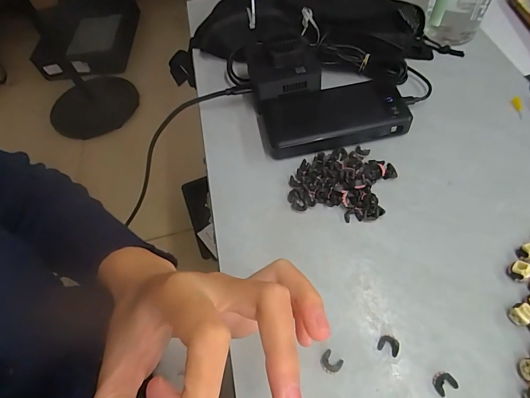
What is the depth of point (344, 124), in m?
0.361
